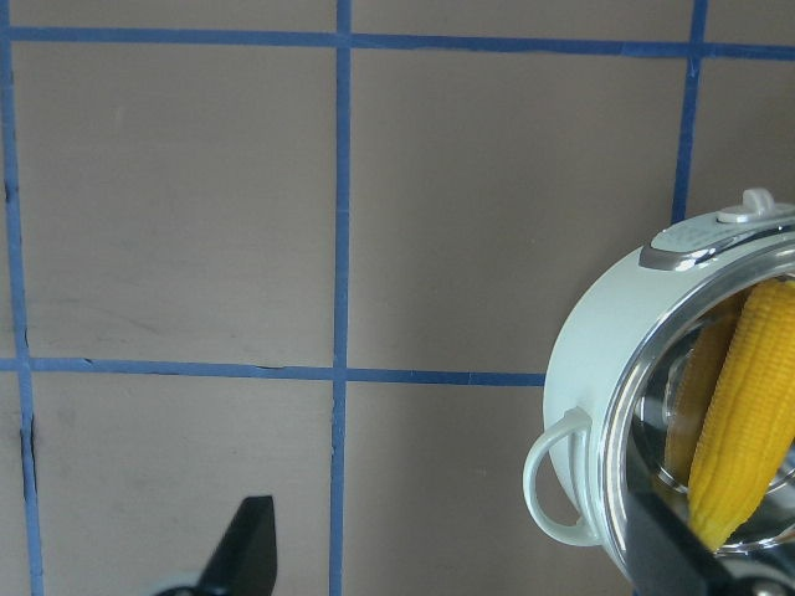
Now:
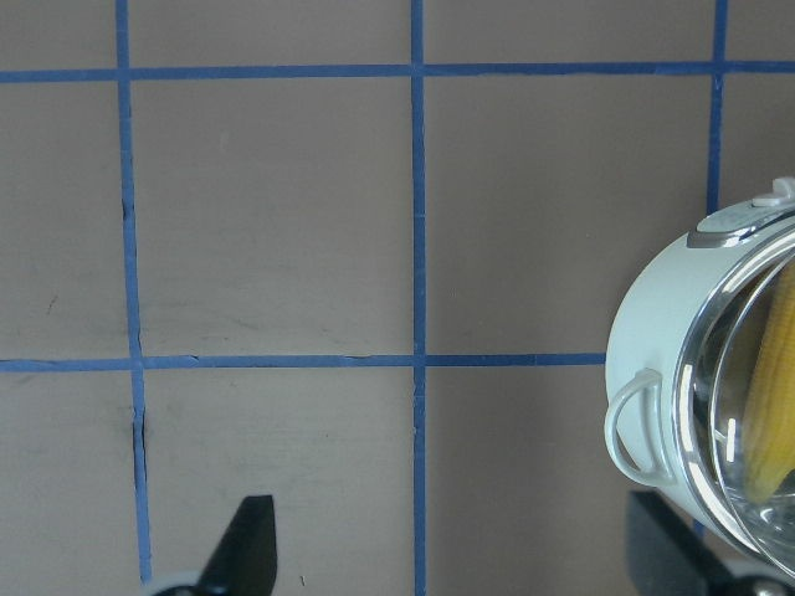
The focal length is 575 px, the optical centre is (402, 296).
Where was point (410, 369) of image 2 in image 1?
[329, 383]
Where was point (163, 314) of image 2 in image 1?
[52, 311]
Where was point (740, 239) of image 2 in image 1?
[697, 262]
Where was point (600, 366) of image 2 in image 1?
[541, 390]
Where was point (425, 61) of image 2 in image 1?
[353, 30]
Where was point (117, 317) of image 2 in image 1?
[1, 312]
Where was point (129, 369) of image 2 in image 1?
[16, 370]
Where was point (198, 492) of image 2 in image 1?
[93, 507]
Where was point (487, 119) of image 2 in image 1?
[424, 102]
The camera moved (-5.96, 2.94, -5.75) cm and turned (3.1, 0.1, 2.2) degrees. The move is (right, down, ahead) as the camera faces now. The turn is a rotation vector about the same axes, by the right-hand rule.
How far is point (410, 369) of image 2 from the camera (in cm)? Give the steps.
Same point in image 1: (329, 383)
Lens distortion: small
Corrected for the turn = (329, 383) rotated by (-3.1, -0.1, -2.2) degrees = (331, 418)
Disparity in x = 331 − 410 = -79 px
Pixels from centre = 331 − 402 = -71 px
Depth = (focal length × move right − pixels from centre × move ahead) ÷ disparity = (575 × (-5.96) − (-71) × (-5.75)) ÷ (-79) = (-3427 − 408.25) ÷ (-79) = -3835.25 ÷ (-79) = 48.5 cm
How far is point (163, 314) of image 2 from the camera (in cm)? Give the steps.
Same point in image 1: (52, 311)
Lens distortion: small
Corrected for the turn = (52, 311) rotated by (-3.1, -0.1, -2.2) degrees = (51, 356)
Disparity in x = 51 − 163 = -112 px
Pixels from centre = 51 − 402 = -351 px
Depth = (focal length × move right − pixels from centre × move ahead) ÷ disparity = (575 × (-5.96) − (-351) × (-5.75)) ÷ (-112) = (-3427 − 2018.25) ÷ (-112) = -5445.25 ÷ (-112) = 48.6 cm
